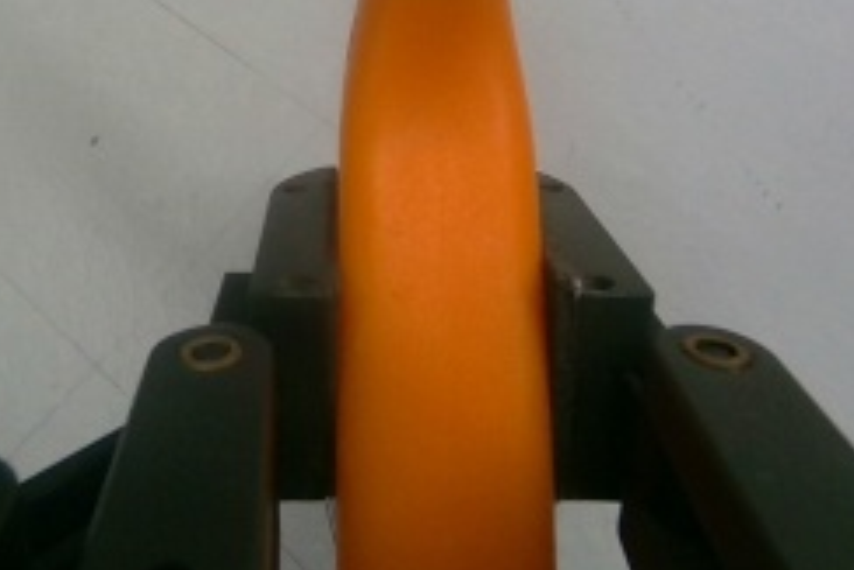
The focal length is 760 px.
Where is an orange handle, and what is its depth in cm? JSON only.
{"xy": [446, 400], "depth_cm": 7.4}
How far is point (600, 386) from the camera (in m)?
0.075
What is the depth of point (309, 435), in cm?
7.7
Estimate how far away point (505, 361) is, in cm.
7.6
